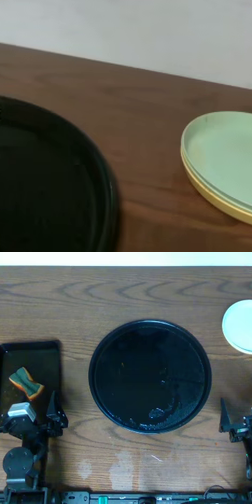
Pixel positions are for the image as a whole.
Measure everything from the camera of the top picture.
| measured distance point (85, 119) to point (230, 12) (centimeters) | 29 |
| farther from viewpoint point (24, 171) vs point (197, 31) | point (197, 31) |
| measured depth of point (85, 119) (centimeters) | 46 |
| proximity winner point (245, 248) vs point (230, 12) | point (245, 248) |
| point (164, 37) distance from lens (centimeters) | 58 |
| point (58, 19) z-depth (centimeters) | 60 |
